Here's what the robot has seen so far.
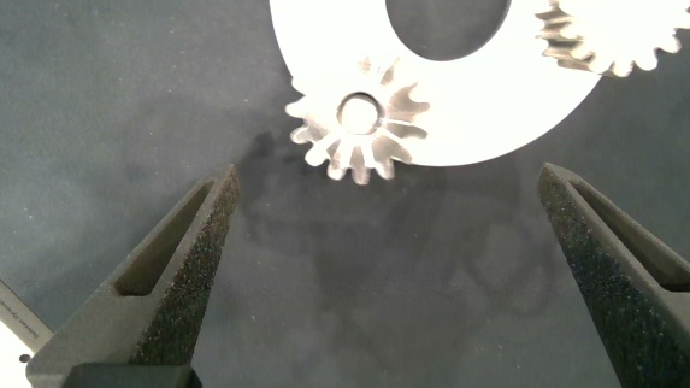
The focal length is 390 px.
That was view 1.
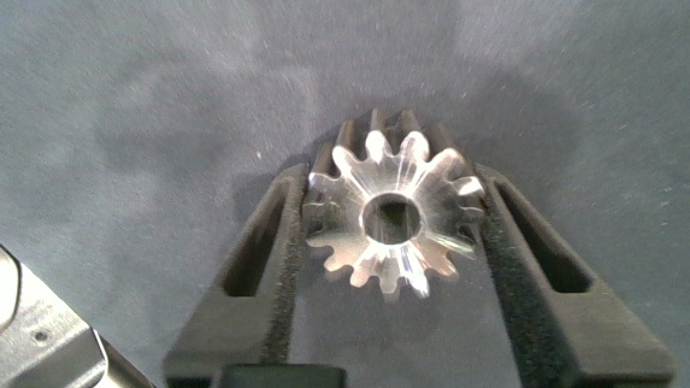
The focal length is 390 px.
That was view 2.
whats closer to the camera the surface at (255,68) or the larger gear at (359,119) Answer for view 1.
The larger gear at (359,119) is nearer.
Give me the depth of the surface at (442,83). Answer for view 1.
Roughly 16.1 cm.
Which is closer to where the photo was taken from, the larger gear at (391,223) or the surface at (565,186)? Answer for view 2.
The larger gear at (391,223) is closest.
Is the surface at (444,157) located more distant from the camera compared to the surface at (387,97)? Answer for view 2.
No.
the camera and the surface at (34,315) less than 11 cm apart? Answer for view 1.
No.
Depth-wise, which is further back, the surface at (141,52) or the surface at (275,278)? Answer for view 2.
My answer is the surface at (141,52).
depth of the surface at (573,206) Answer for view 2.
Maybe 13.1 cm.
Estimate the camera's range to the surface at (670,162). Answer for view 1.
17.1 cm or so.
